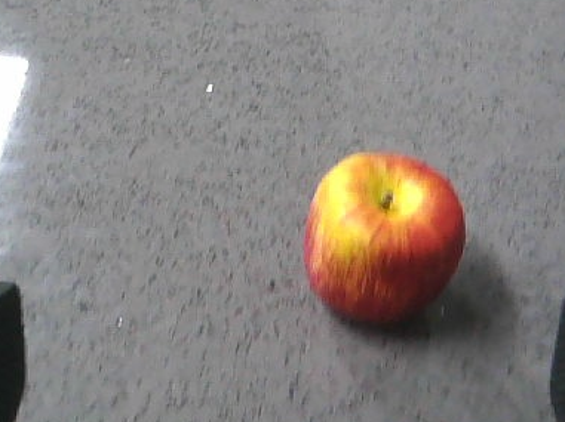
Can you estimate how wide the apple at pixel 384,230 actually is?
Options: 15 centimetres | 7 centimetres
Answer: 7 centimetres
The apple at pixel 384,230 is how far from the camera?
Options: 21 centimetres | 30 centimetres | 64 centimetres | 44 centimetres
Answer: 30 centimetres
